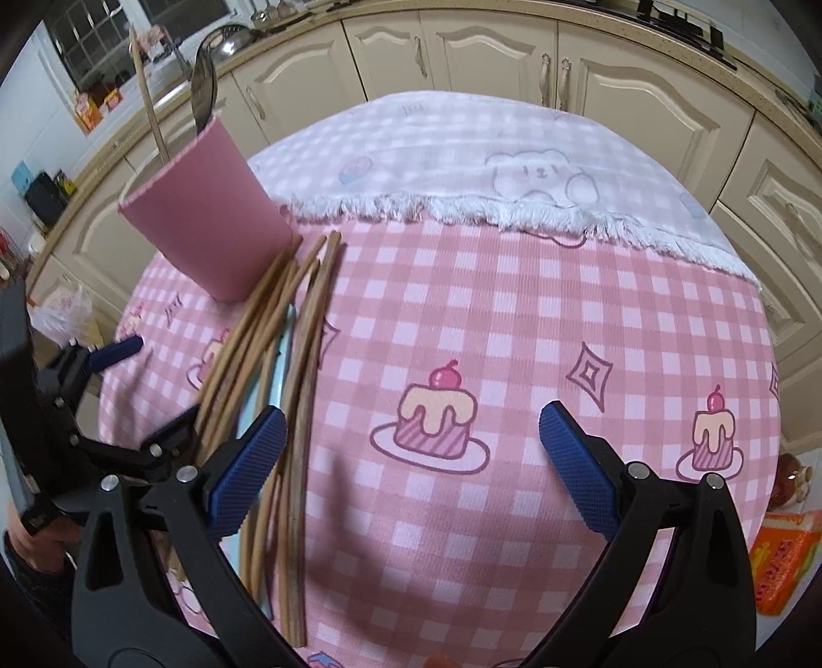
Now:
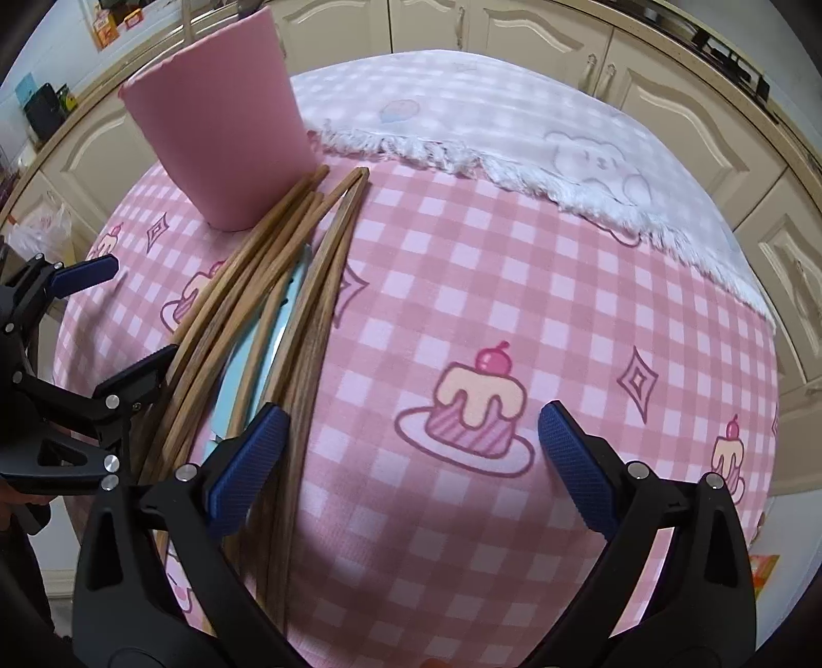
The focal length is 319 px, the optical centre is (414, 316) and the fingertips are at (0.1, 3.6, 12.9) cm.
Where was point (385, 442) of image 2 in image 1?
[364, 454]
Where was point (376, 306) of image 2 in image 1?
[348, 347]
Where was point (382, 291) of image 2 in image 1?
[351, 334]
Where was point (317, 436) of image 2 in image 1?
[313, 455]
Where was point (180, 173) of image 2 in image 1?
[182, 263]
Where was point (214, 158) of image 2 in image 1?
[205, 249]
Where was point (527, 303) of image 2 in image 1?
[472, 324]
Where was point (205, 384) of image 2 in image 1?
[226, 427]
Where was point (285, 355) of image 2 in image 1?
[290, 397]
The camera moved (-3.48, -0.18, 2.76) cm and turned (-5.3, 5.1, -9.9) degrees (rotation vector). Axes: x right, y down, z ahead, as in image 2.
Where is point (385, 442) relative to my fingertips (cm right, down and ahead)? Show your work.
In image 1: (364, 454)
Lens distortion: small
Corrected for the turn = (364, 454) rotated by (5.3, -5.1, 9.9) degrees = (316, 410)
Shift in x = 316 − 385 = -69 px
Pixels from centre = 316 − 414 = -98 px
Depth = (focal length × move right − pixels from centre × move ahead) / shift = (319 × (-3.48) − (-98) × 2.76) / (-69) = (-1110.12 − (-270.48)) / (-69) = -839.64 / (-69) = 12.2 cm
Right of the camera ≈ -1.2 cm
Down from the camera ≈ 5.1 cm
From the fingertips = (right, down, depth) − fingertips = (-1.2, 5.1, 12.2) − (0.1, 3.6, 12.9) = (-1.3, 1.5, -0.7) cm
Between the fingers? maybe
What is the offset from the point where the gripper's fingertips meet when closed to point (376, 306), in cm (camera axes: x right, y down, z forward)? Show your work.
In image 1: (348, 347)
Lens distortion: small
Corrected for the turn = (348, 347) rotated by (5.3, -5.1, 9.9) degrees = (316, 303)
Shift in x = 316 − 376 = -60 px
Pixels from centre = 316 − 414 = -98 px
Depth = (focal length × move right − pixels from centre × move ahead) / shift = (319 × (-3.48) − (-98) × 2.76) / (-60) = (-1110.12 − (-270.48)) / (-60) = -839.64 / (-60) = 14.0 cm
Right of the camera = (x − centre x) × depth / focal length = (376 − 414) × 14.0 / 319 = -1.7 cm
Down from the camera = (y − centre y) × depth / focal length = (306 − 316) × 14.0 / 319 = -0.4 cm
From the fingertips = (right, down, depth) − fingertips = (-1.7, -0.4, 14.0) − (0.1, 3.6, 12.9) = (-1.8, -4.0, 1.1) cm
Between the fingers? no
